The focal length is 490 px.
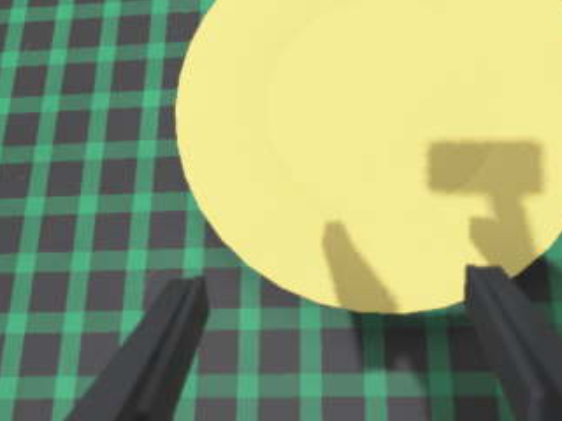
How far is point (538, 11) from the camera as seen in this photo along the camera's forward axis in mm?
242

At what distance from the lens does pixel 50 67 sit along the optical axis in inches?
12.00

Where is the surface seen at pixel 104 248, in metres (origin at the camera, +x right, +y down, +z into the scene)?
(-0.092, 0.018, 0.278)

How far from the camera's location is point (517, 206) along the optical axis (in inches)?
9.05

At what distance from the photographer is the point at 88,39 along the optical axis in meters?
0.304

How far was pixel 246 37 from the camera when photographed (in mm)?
273

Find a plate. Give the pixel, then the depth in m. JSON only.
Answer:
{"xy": [389, 114], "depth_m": 0.257}

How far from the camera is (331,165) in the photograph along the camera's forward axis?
0.258m

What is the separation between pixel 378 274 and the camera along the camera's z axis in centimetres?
23.7

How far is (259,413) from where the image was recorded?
0.249 meters
